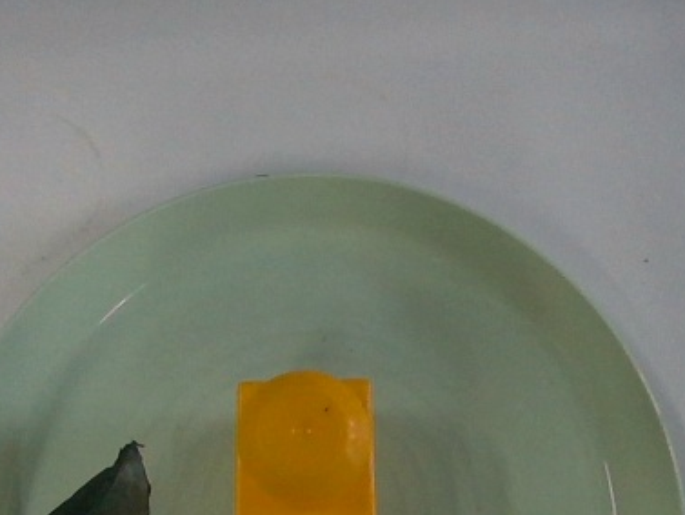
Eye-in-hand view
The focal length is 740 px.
the spot at pixel (605, 395) z-depth: 18.6 cm.
which farther the spot at pixel (506, 403) vs the spot at pixel (624, 77): The spot at pixel (624, 77).
the spot at pixel (395, 44) depth estimate: 25.5 cm.
